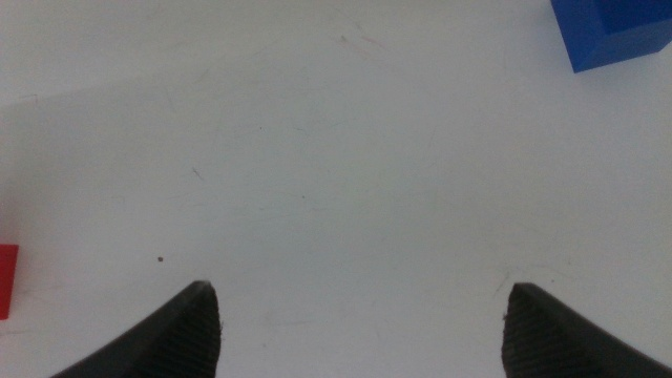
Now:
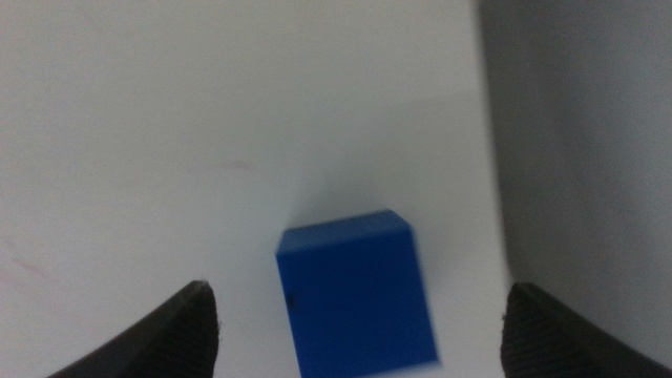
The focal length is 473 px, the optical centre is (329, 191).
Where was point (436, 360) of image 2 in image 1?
out of view
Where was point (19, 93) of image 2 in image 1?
out of view
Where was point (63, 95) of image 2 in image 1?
out of view
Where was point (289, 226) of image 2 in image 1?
out of view
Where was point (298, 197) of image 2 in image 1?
out of view
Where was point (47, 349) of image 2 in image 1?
[380, 89]
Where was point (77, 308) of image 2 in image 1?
[400, 61]
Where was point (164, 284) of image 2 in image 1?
[458, 41]
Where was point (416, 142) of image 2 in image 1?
out of view
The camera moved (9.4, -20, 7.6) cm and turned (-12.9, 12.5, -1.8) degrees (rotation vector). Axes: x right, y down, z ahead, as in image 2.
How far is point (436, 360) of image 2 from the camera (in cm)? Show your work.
Match in image 1: out of view, so can't triangulate
Depth by eye ≈ 16.4 cm
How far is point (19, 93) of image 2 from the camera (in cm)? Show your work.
Match in image 1: out of view, so can't triangulate
Depth by eye ≈ 20.2 cm
